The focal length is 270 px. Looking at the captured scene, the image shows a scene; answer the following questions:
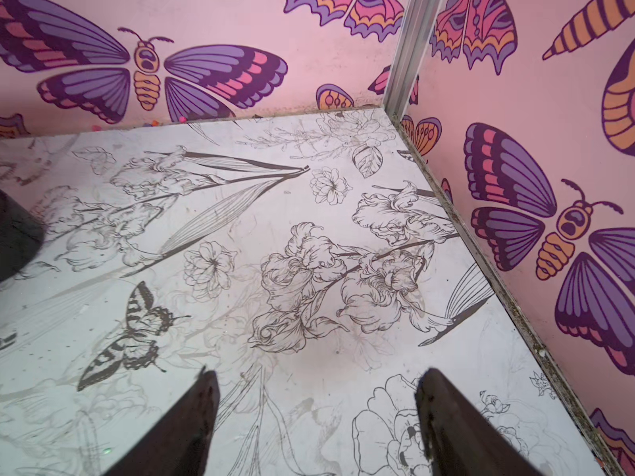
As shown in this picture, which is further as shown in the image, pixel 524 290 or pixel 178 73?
pixel 178 73

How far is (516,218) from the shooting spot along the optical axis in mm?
304

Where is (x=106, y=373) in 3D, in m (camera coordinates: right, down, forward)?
(-0.175, 0.105, 0.226)

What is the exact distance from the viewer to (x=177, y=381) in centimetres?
22.7

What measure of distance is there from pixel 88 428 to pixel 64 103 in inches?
15.75

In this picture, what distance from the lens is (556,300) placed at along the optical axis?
27.4cm

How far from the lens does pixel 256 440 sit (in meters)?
0.211

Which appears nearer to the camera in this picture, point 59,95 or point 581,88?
point 581,88

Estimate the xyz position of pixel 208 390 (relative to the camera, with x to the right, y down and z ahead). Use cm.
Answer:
(-3.5, 4.6, 8.8)

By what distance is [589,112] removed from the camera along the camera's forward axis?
0.221m

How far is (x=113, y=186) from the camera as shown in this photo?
1.089 feet

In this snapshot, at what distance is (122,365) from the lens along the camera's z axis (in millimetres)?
230

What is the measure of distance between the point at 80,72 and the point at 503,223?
57.4 cm

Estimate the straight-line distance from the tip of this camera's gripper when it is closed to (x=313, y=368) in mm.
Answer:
157

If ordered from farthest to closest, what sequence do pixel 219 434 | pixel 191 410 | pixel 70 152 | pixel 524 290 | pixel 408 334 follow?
pixel 70 152 → pixel 524 290 → pixel 408 334 → pixel 219 434 → pixel 191 410

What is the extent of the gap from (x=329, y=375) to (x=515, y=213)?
0.267 metres

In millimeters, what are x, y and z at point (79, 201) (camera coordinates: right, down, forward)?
(-278, -40, 317)

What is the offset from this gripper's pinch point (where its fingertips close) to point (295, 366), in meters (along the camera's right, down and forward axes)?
(-0.022, 0.057, 0.145)

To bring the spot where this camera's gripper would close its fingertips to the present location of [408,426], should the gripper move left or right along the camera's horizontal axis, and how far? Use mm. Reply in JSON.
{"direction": "right", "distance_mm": 75}

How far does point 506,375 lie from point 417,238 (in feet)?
0.501

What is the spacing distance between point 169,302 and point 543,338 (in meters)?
0.394

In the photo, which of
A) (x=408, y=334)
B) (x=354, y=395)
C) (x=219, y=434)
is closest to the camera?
(x=219, y=434)

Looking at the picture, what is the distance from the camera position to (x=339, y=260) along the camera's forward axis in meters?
0.301

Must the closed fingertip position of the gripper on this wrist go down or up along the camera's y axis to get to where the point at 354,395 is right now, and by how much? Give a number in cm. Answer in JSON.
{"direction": "down", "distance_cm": 7.7}

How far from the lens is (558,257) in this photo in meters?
0.267

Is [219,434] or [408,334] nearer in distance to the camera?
[219,434]

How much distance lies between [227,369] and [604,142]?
14.26 inches
